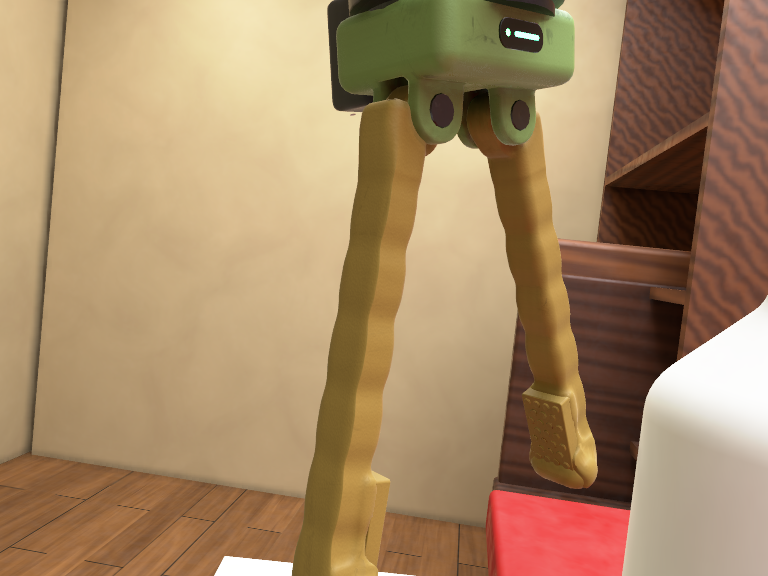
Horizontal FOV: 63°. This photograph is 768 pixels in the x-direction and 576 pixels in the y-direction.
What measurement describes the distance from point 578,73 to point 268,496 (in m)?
2.122

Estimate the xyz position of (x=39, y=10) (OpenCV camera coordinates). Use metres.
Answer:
(-1.424, -1.147, 2.595)

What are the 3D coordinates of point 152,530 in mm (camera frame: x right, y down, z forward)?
(-821, 860, 2227)

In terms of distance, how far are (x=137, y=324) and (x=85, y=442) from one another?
23.03 inches

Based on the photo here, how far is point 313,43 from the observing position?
2580mm

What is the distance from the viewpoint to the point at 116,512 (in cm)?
233.6

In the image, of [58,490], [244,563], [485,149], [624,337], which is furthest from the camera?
[58,490]

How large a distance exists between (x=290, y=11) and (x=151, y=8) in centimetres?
61.0

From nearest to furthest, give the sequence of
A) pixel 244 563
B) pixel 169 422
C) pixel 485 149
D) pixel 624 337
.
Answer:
1. pixel 485 149
2. pixel 244 563
3. pixel 624 337
4. pixel 169 422

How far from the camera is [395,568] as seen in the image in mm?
2143

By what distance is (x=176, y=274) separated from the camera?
106.12 inches

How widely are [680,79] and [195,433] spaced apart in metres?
2.379

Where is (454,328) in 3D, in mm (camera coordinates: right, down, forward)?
(286, 164, 2544)

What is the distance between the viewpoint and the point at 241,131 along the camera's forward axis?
2.634 meters

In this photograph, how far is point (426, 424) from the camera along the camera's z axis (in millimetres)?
2573

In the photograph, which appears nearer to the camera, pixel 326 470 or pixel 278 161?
pixel 326 470

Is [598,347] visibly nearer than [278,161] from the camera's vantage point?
Yes

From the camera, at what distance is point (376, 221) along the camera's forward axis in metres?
0.171

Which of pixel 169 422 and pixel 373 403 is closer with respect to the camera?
pixel 373 403

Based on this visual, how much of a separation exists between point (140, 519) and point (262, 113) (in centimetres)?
165.3

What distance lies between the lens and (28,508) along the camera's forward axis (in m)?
2.292

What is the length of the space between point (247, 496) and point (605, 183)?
6.205ft

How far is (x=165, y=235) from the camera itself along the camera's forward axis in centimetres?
269.6
